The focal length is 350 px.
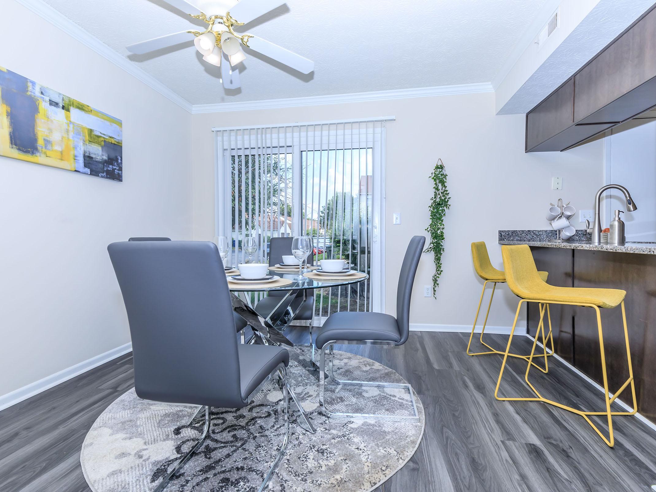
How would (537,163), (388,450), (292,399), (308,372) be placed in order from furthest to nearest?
(537,163), (308,372), (292,399), (388,450)

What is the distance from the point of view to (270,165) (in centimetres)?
388

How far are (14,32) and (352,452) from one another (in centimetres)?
297

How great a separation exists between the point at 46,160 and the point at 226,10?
1.51 meters

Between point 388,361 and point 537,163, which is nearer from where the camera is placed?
point 388,361

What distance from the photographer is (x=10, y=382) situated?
200 centimetres

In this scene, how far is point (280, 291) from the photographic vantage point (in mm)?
2802

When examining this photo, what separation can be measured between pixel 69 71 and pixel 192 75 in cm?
107

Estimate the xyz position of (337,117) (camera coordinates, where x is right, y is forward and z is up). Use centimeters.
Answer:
(10, 378, 138)

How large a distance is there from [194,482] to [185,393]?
1.36 ft

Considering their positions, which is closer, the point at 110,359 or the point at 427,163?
the point at 110,359

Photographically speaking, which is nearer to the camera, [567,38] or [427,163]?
[567,38]

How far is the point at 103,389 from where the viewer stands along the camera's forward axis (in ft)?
7.17

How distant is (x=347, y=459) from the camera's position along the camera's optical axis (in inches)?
58.7

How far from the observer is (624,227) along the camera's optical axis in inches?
92.8

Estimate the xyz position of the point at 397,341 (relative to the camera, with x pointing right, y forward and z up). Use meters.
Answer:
(0.36, 1.82, -0.49)

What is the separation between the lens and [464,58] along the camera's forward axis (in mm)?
2989

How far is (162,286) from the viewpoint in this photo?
1.13 m

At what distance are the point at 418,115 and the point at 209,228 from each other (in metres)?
2.60

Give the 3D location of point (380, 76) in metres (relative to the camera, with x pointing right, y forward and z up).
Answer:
(0.49, 3.29, 1.58)

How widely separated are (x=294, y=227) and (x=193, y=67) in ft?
5.82

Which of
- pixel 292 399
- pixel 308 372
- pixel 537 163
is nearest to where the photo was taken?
pixel 292 399

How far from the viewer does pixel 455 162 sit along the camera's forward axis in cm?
358
